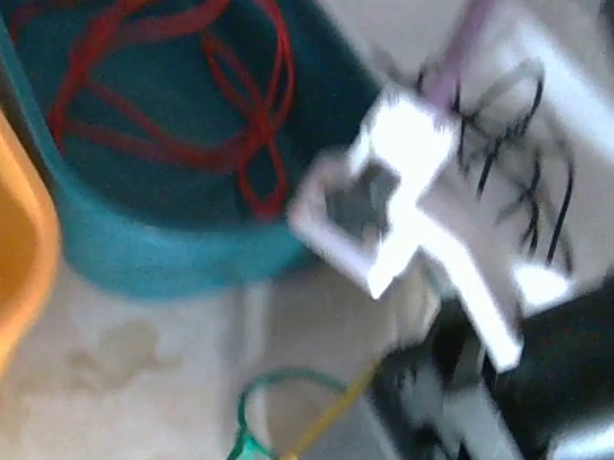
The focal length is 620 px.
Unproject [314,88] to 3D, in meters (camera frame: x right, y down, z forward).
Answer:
(0.003, -0.072, 0.329)

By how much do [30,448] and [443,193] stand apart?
0.160m

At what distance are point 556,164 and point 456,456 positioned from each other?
12.86 inches

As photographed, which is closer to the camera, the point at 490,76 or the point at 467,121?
the point at 467,121

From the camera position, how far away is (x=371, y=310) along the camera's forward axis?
1.000ft

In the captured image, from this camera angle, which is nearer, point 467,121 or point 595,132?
point 467,121

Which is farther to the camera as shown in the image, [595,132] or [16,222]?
[595,132]

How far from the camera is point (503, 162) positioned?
1.407ft

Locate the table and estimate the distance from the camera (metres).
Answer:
[145, 368], 0.237 metres

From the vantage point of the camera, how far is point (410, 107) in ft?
0.547

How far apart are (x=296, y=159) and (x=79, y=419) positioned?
0.181 meters

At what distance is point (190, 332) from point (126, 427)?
0.051m

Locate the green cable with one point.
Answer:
(242,419)

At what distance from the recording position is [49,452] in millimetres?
201

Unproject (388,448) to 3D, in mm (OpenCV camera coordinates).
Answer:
(24, 64, 177)

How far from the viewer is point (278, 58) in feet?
1.114

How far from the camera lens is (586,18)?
0.663 m

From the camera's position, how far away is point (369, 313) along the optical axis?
0.303 metres

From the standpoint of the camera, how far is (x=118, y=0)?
36.4cm
